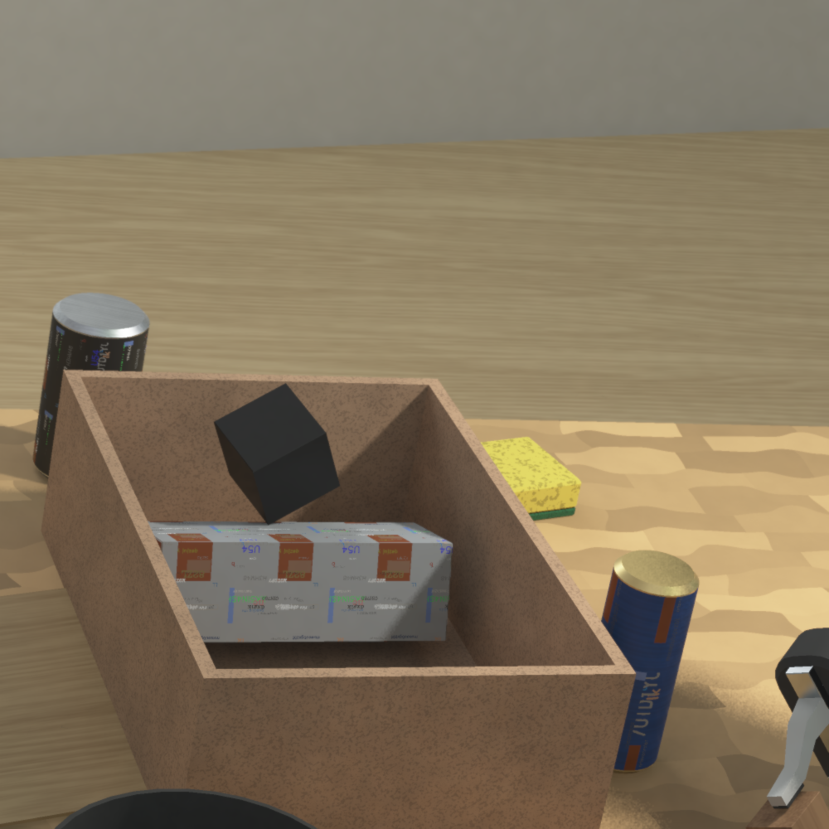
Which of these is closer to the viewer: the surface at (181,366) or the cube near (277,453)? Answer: cube near (277,453)
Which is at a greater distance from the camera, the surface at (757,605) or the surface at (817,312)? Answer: surface at (817,312)
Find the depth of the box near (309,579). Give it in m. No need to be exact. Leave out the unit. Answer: 2.0
